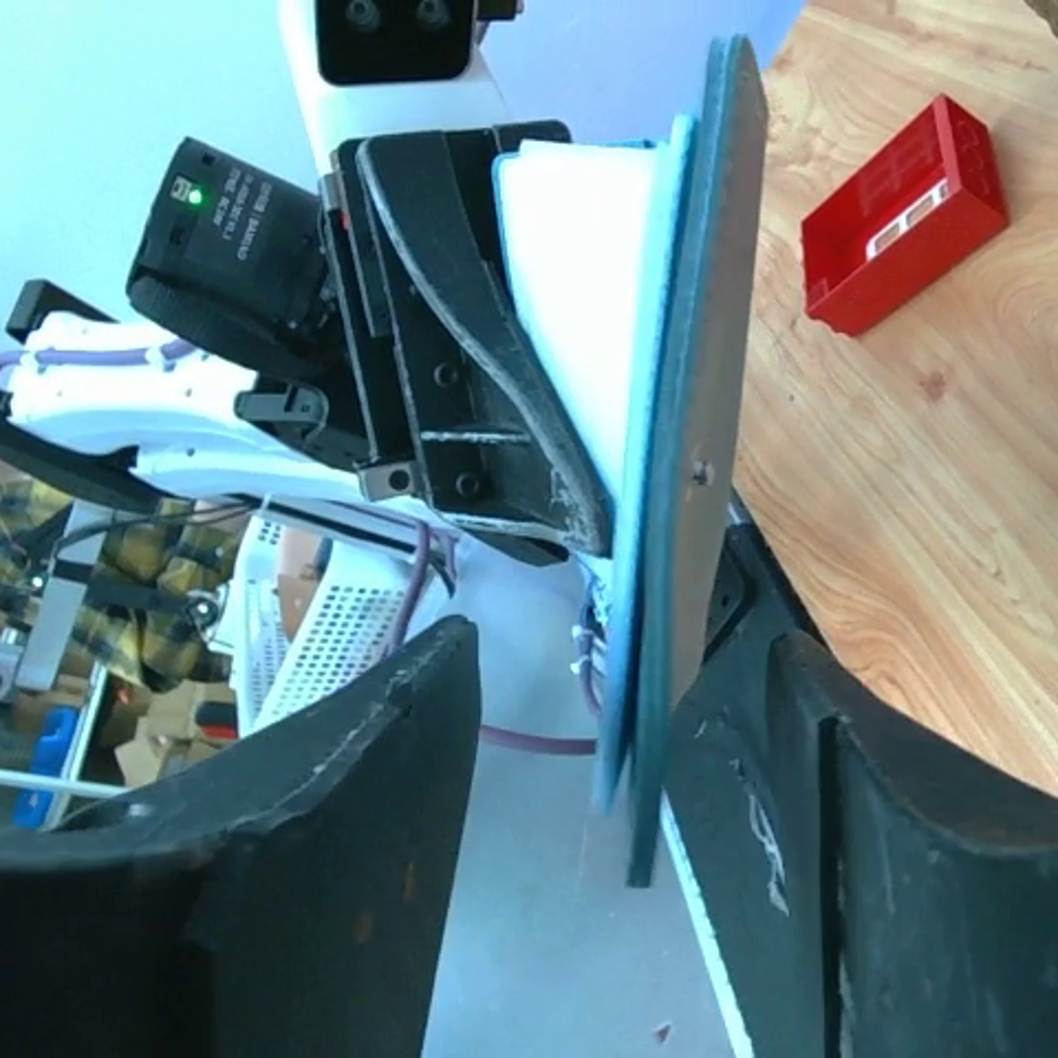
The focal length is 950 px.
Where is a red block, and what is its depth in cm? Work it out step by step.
Position in the image: (918, 210)
Endpoints: (807, 310), (990, 145)
Apparent span = √((990 - 807)² + (310 - 145)²) = 246 px
Physical span ≈ 11.0 cm
Depth = focal length · physical span / apparent span = 950 · 11.0 / 246 = 42.5 cm
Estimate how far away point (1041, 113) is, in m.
0.417
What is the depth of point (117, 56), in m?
0.613
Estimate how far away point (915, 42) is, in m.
0.516
